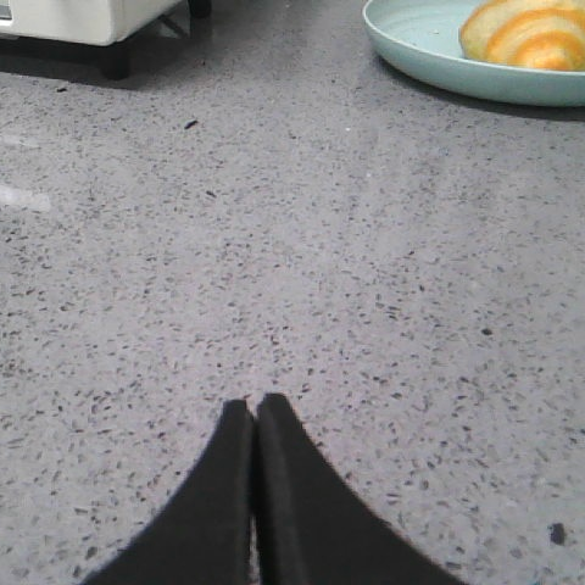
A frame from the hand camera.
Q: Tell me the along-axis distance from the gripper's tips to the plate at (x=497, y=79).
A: 237 mm.
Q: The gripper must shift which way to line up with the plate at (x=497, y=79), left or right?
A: Right.
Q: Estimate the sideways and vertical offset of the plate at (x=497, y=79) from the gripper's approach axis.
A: Right by 130 mm, up by 58 mm.
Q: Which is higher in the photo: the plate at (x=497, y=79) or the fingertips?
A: The plate at (x=497, y=79).
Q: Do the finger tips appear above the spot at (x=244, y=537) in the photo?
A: Yes.
